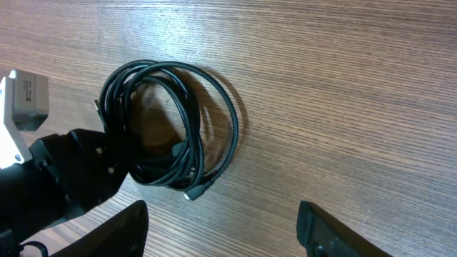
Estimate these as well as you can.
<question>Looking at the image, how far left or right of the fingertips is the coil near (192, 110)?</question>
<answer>left: 3.5 cm</answer>
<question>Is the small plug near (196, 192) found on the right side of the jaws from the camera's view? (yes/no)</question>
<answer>no</answer>
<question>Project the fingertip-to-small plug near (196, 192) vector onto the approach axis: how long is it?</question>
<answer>12.8 cm</answer>
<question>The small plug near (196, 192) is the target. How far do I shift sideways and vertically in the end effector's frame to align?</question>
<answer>left: 3.3 cm / down: 9.7 cm</answer>
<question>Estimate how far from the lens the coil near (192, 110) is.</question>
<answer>23.6 cm</answer>
